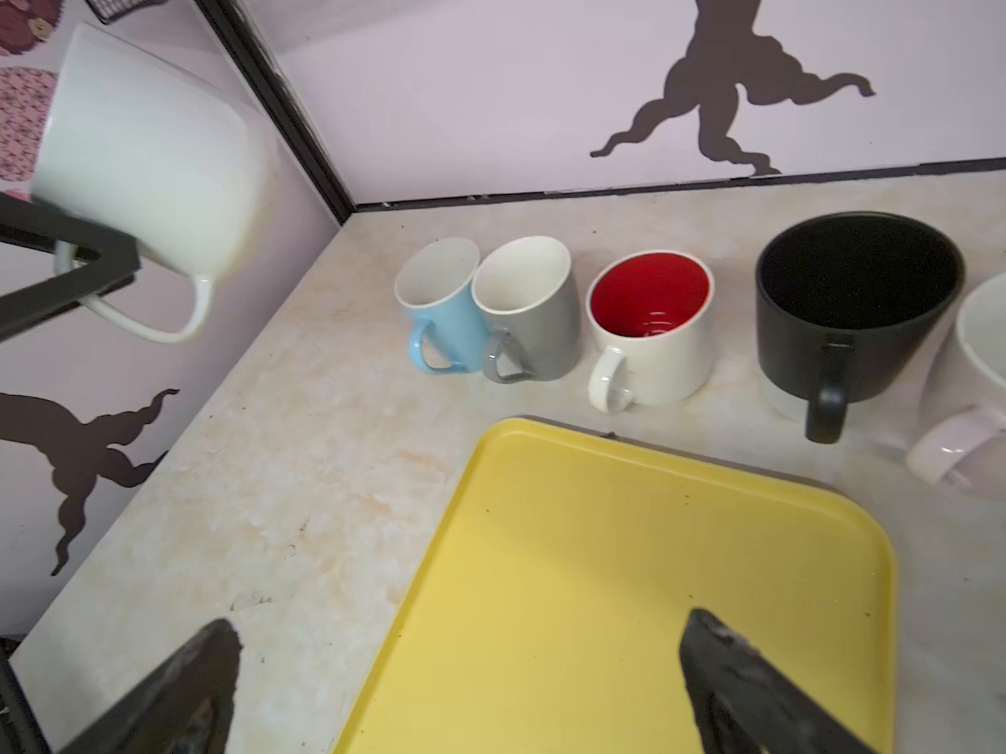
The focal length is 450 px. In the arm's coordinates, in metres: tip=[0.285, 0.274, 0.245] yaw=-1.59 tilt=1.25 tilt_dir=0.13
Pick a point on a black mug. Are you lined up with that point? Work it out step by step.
Black mug: pixel (861, 274)
Going straight down, the gripper lands at: (617, 753)
Gap right in the image ≈ 0.209 m
Gap up in the image ≈ 0.206 m
Image right, in the arm's axes = (cos(yaw), sin(yaw)) = (cos(-1.59), sin(-1.59)) = (-0.019, -1.000)
Image up, in the arm's axes = (-sin(yaw), cos(yaw)) = (1.000, -0.019)
Move = gap right × image right + gap up × image up = 0.209 × (-0.019, -1.000) + 0.206 × (1.000, -0.019) = (0.202, -0.213) m
Target = tip + move = (0.285, 0.274) + (0.202, -0.213) = (0.487, 0.061) m
Length of the move = √(0.202² + (-0.213)²) = 0.294 m
Lined up (within 0.02 m)? 0.294 ≥ 0.02, so no
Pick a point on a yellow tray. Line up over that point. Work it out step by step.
Yellow tray: pixel (523, 695)
Going straight down, the gripper lands at: (617, 753)
Gap right in the image ≈ -0.052 m
Gap up in the image ≈ 0.029 m
Image right, in the arm's axes = (cos(yaw), sin(yaw)) = (cos(-1.59), sin(-1.59)) = (-0.019, -1.000)
Image up, in the arm's axes = (-sin(yaw), cos(yaw)) = (1.000, -0.019)
Move = gap right × image right + gap up × image up = -0.052 × (-0.019, -1.000) + 0.029 × (1.000, -0.019) = (0.030, 0.051) m
Target = tip + move = (0.285, 0.274) + (0.030, 0.051) = (0.315, 0.325) m
Length of the move = √(0.030² + 0.051²) = 0.059 m
Already lined up (within 0.02 m)? 0.059 ≥ 0.02, so no
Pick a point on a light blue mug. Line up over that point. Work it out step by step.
Light blue mug: pixel (433, 279)
Going straight down, the gripper lands at: (617, 753)
Gap right in the image ≈ -0.079 m
Gap up in the image ≈ 0.338 m
Image right, in the arm's axes = (cos(yaw), sin(yaw)) = (cos(-1.59), sin(-1.59)) = (-0.019, -1.000)
Image up, in the arm's axes = (-sin(yaw), cos(yaw)) = (1.000, -0.019)
Move = gap right × image right + gap up × image up = -0.079 × (-0.019, -1.000) + 0.338 × (1.000, -0.019) = (0.340, 0.073) m
Target = tip + move = (0.285, 0.274) + (0.340, 0.073) = (0.625, 0.347) m
Length of the move = √(0.340² + 0.073²) = 0.348 m
Already lined up (within 0.02 m)? 0.348 ≥ 0.02, so no
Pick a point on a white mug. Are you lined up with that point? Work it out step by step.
White mug: pixel (156, 157)
Going straight down, the gripper lands at: (617, 753)
Gap right in the image ≈ -0.111 m
Gap up in the image ≈ 0.175 m
Image right, in the arm's axes = (cos(yaw), sin(yaw)) = (cos(-1.59), sin(-1.59)) = (-0.019, -1.000)
Image up, in the arm's axes = (-sin(yaw), cos(yaw)) = (1.000, -0.019)
Move = gap right × image right + gap up × image up = -0.111 × (-0.019, -1.000) + 0.175 × (1.000, -0.019) = (0.177, 0.108) m
Target = tip + move = (0.285, 0.274) + (0.177, 0.108) = (0.462, 0.382) m
Length of the move = √(0.177² + 0.108²) = 0.207 m
Lined up (within 0.02 m)? 0.207 ≥ 0.02, so no
